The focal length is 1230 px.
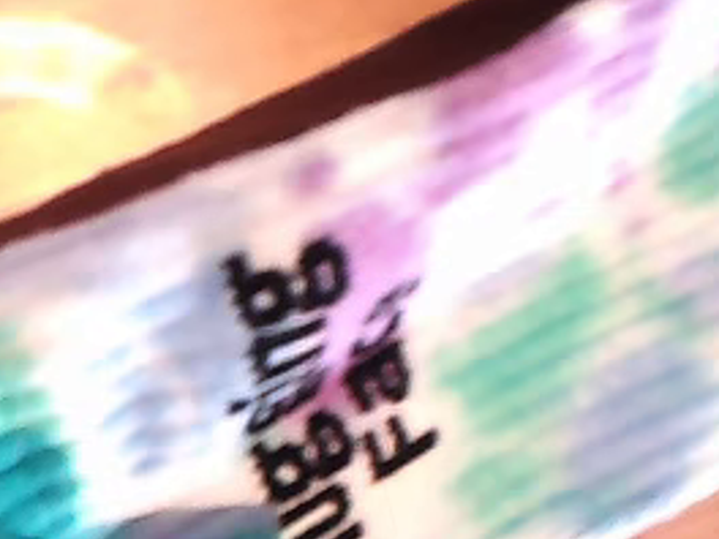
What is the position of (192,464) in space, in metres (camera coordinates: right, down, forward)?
(-0.019, 0.022, 0.139)

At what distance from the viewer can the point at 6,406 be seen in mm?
124

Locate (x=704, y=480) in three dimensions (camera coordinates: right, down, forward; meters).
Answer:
(0.047, 0.029, 0.174)

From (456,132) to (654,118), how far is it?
34mm

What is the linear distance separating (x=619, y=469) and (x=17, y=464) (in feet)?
0.27

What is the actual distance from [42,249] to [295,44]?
0.04 m

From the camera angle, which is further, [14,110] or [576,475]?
[576,475]

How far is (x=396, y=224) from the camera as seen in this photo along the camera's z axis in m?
0.14

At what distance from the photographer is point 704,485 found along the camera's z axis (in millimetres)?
175

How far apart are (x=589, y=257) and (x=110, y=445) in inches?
2.79

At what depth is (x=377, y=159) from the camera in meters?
0.14

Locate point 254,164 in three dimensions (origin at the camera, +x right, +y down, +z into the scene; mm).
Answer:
(-12, -12, 137)

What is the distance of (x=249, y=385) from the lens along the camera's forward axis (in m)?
0.14

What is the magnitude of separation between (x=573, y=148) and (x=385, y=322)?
3.3 centimetres

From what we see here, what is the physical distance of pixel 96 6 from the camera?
139 millimetres

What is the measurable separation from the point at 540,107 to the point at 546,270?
0.02 metres

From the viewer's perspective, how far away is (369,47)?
158 millimetres

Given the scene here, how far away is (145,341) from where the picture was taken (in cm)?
13.1

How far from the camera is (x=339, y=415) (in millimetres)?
150
